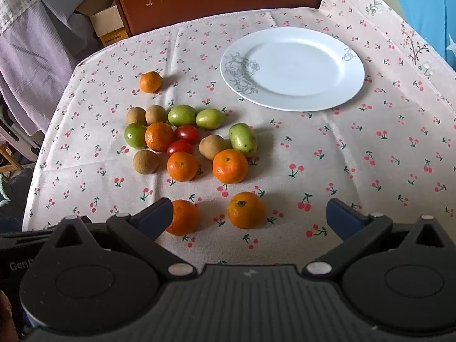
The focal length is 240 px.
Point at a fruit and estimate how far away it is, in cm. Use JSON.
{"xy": [246, 207], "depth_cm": 18.2}
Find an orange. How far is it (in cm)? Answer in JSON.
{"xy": [230, 167], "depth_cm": 20.8}
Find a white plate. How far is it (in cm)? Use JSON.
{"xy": [285, 69], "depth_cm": 32.0}
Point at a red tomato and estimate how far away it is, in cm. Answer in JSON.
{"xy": [188, 133], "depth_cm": 24.9}
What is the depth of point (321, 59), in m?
0.33
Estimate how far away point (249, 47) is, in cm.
34.9
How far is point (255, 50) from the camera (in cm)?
34.9
